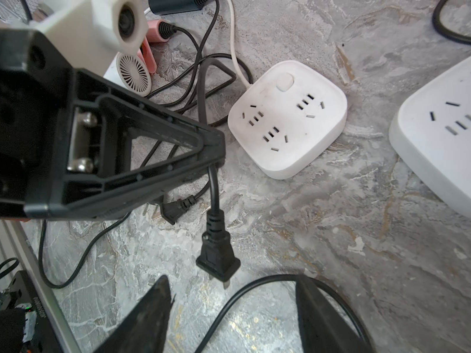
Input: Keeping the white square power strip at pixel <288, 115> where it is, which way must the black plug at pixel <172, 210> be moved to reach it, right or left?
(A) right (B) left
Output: A
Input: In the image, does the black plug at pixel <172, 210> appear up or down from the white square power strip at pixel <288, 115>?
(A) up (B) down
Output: B
